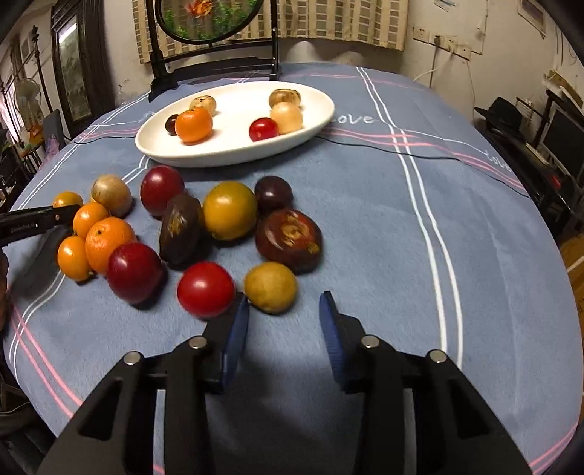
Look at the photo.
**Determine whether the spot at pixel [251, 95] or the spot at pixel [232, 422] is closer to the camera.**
the spot at pixel [232, 422]

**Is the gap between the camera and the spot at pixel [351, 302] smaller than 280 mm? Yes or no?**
yes

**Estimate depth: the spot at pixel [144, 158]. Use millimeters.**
roughly 240 mm

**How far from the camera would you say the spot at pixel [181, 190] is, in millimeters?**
roughly 168 mm

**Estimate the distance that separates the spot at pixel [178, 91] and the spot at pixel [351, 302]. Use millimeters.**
roughly 604 mm

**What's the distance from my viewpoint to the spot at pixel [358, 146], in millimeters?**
roughly 234 mm

